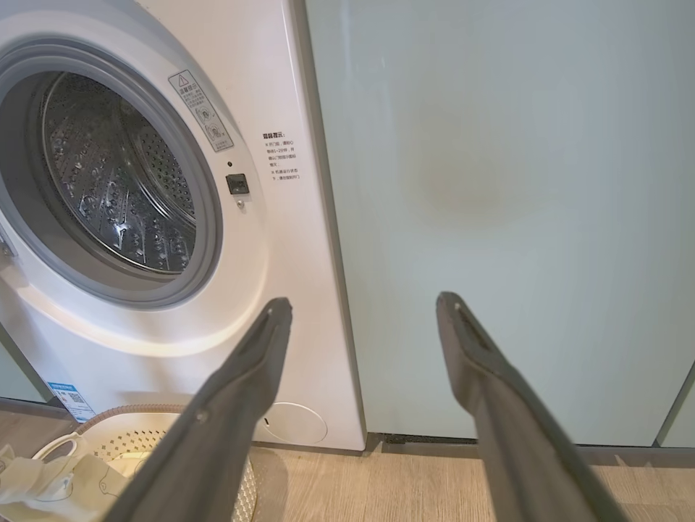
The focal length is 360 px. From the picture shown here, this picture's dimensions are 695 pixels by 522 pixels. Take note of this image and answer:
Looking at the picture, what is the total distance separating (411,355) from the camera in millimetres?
453

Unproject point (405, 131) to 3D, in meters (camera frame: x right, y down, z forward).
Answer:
(0.052, -0.117, 0.320)

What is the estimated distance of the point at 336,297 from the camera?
427 mm

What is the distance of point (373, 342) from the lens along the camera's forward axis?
0.452 meters

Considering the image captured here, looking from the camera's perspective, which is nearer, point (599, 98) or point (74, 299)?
point (599, 98)

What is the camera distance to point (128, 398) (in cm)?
62.4

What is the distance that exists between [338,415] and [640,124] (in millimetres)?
506

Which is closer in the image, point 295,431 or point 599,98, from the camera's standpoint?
point 599,98

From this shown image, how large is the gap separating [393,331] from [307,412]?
0.218 meters

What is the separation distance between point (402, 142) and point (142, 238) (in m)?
0.414

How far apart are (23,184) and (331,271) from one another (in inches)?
17.35

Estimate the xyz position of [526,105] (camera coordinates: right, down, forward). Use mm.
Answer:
(152, -132, 292)

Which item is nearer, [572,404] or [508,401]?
[508,401]

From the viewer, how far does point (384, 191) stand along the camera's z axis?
1.153ft

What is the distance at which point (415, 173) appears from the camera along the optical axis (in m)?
0.337

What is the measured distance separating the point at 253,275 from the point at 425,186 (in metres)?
0.237

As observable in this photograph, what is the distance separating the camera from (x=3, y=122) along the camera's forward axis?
16.73 inches

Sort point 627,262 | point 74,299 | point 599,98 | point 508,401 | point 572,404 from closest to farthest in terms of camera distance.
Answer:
point 508,401 → point 599,98 → point 627,262 → point 572,404 → point 74,299

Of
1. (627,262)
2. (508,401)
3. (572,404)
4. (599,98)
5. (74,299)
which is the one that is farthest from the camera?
(74,299)

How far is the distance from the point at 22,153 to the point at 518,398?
2.080ft

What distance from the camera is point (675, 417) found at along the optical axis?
1.423 feet

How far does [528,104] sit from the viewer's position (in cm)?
29.1

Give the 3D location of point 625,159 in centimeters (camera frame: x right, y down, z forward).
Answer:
(24.7, -9.1, 29.8)
